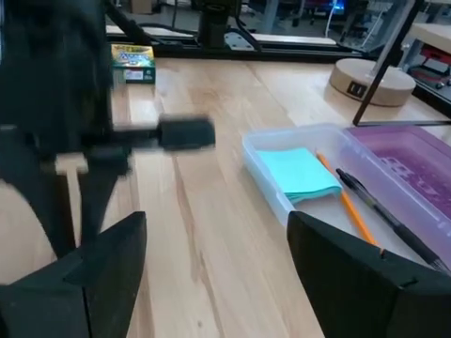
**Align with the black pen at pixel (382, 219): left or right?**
right

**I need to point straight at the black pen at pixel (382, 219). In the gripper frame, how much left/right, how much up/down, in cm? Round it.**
right: 18; down: 10

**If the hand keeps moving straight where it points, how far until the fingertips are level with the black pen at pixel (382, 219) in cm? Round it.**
17

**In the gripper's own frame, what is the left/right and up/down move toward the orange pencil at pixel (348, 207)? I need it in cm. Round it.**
right: 15; down: 9

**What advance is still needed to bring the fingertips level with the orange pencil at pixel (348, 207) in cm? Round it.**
18

